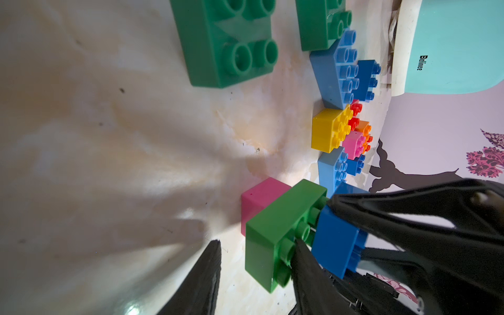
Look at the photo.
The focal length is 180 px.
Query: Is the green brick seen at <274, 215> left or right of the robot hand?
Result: right
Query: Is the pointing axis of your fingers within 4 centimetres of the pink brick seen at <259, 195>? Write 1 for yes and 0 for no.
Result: 1
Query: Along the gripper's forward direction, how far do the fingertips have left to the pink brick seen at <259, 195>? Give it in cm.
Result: 2.4 centimetres
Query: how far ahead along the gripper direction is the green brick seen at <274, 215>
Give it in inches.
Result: 0.3 inches
